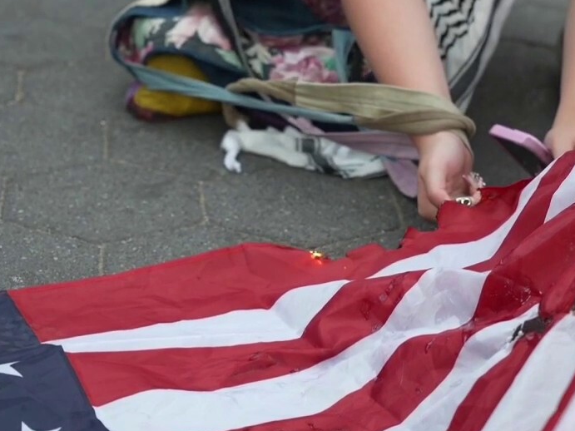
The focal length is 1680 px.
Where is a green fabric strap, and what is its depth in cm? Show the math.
Position in the image: (369, 104)
Endpoints: (230, 85), (475, 123)
Size in the image = sqrt((475 - 230)^2 + (123 - 85)^2) = 248 px
Physical size: about 28.0 cm
Distance from the camera = focal length * physical size / size in the image = 1680 * 28.0 / 248 = 189.7 cm
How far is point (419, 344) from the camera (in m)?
1.549
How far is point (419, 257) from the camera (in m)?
1.693
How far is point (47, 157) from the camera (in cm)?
198.7
